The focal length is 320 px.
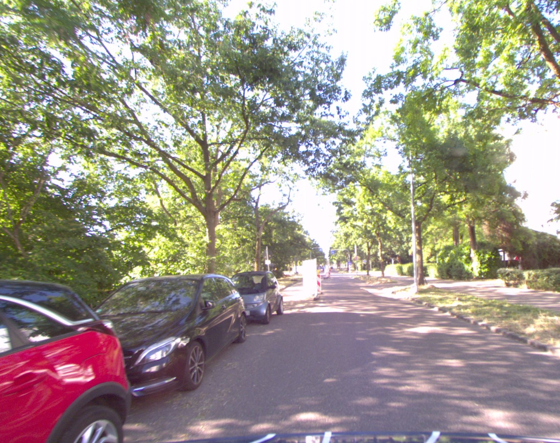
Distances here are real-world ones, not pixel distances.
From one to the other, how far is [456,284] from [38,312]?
75.8 ft

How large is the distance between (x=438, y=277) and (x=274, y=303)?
2331 centimetres

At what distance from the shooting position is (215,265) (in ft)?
50.9

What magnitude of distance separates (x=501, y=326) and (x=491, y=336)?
0.85 meters

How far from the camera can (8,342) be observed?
6.67ft

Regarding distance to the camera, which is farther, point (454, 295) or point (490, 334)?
point (454, 295)

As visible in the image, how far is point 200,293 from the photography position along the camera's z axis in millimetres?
5371

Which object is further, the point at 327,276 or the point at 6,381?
the point at 327,276

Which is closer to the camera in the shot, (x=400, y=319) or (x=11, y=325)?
(x=11, y=325)

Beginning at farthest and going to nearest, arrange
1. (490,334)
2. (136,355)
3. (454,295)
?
(454,295) > (490,334) > (136,355)

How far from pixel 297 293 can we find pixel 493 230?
15.5 m

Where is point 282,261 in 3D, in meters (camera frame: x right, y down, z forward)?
(0.58, 4.82, 37.68)

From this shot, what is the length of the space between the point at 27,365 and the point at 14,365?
0.20ft

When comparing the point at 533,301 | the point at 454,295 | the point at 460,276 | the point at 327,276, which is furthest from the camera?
the point at 327,276

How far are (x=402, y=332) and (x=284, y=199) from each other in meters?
20.3

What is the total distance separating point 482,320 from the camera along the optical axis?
8.12 m

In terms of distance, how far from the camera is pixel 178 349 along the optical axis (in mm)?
3992

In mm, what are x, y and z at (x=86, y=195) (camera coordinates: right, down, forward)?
(-4728, -541, 9117)

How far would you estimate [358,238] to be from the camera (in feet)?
126

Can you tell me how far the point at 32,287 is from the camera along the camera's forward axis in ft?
20.1

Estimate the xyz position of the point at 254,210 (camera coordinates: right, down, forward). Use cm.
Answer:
(-210, -89, 3183)

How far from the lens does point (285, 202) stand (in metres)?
28.7

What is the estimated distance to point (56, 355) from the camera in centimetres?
226
